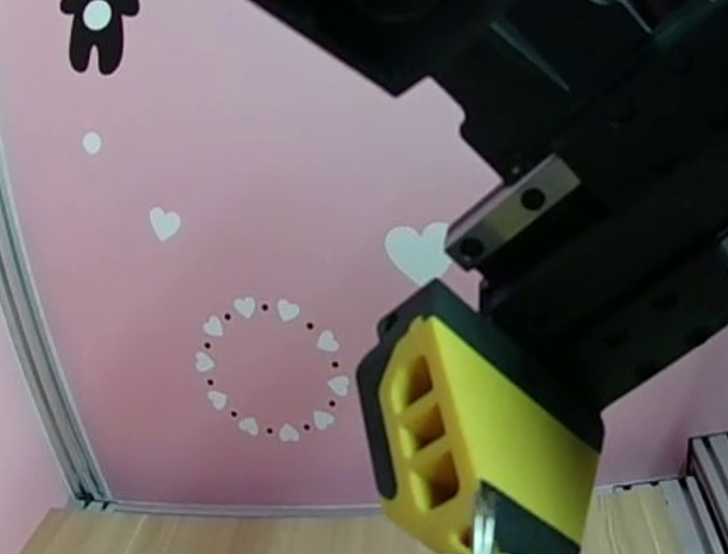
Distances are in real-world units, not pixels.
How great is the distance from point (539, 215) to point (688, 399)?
0.628 metres

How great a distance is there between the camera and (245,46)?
2.088 ft

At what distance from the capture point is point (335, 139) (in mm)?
652

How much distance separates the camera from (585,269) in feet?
0.520

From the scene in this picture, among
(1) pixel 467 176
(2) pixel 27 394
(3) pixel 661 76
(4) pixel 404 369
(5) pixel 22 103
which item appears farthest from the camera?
(2) pixel 27 394

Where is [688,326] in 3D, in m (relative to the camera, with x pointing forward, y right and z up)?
(0.159, 0.078, -0.013)

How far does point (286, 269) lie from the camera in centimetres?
70.2

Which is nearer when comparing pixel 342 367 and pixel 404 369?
pixel 404 369

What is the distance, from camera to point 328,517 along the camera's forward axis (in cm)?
76.7

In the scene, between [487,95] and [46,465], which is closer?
[487,95]

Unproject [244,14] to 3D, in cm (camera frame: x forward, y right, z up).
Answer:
(62.7, -11.9, 24.3)

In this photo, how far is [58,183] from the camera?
0.715m

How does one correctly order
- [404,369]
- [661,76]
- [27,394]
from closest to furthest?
[661,76], [404,369], [27,394]

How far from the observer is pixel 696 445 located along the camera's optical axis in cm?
68.6

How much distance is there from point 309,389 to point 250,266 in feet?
0.474

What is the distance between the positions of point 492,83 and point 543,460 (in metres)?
0.081

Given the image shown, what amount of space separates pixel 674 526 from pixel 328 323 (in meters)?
0.392

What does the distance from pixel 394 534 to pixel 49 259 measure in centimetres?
47.6

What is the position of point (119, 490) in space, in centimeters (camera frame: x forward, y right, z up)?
(83.8, -32.3, -27.3)

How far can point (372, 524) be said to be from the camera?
67.3cm

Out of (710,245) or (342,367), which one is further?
(342,367)

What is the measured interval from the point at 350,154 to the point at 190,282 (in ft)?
0.722

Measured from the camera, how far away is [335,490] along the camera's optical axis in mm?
782
